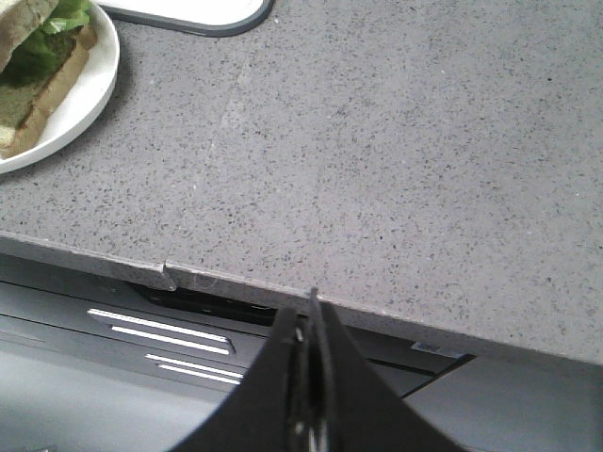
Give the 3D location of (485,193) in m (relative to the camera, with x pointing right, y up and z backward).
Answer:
(0.125, 0.014, -0.312)

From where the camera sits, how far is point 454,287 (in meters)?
0.279

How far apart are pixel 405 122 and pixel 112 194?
0.209m

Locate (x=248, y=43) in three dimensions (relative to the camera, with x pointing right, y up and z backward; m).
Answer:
(-0.040, 0.138, -0.374)

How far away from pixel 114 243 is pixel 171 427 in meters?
0.950

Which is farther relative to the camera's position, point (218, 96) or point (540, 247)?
point (218, 96)

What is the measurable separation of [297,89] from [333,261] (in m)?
0.142

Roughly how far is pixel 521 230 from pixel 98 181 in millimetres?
277

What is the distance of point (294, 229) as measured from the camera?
0.295 metres

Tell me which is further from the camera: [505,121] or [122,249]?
[505,121]

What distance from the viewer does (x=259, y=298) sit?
29.2 centimetres

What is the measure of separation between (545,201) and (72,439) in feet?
3.771

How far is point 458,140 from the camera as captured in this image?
0.332 metres

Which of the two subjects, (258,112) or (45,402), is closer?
(258,112)

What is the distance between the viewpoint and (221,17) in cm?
37.7

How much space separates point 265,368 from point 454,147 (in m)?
0.282

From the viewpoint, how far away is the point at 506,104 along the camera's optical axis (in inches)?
13.76

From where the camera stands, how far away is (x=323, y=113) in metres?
0.342

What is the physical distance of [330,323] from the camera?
0.333 feet

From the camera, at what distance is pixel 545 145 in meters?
0.332

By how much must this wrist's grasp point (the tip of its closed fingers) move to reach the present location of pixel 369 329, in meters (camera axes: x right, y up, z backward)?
(0.041, -0.038, -0.171)

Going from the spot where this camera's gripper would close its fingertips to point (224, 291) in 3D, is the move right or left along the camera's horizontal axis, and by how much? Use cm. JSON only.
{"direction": "left", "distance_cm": 5.0}

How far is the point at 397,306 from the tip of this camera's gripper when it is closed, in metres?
0.167

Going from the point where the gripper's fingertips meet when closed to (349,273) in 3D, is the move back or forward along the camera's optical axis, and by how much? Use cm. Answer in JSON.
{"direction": "forward", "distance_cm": 16.5}

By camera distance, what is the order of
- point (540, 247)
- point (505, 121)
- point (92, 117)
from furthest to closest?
point (505, 121), point (92, 117), point (540, 247)

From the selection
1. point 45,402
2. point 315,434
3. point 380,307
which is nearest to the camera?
point 315,434

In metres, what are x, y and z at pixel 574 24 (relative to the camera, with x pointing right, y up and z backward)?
(0.233, 0.162, -0.395)
